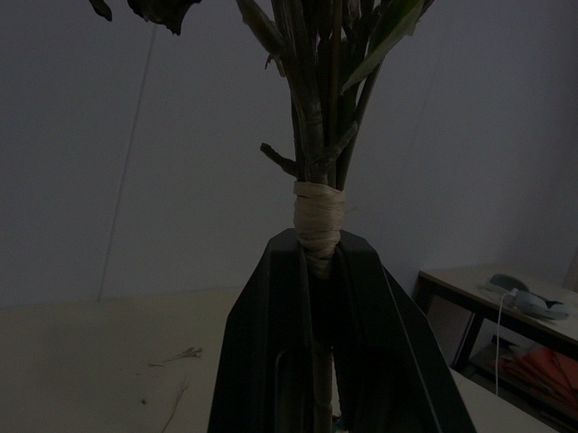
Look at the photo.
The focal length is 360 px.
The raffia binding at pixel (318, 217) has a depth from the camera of 8 cm.
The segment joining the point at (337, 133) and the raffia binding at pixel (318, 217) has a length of 2 cm.
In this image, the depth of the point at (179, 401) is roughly 36 cm.
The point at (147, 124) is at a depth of 50 cm.
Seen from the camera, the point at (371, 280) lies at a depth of 7 cm.
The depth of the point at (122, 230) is 53 cm.
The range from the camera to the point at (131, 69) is 46 cm.
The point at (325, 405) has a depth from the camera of 9 cm.
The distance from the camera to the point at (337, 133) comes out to 8 cm.
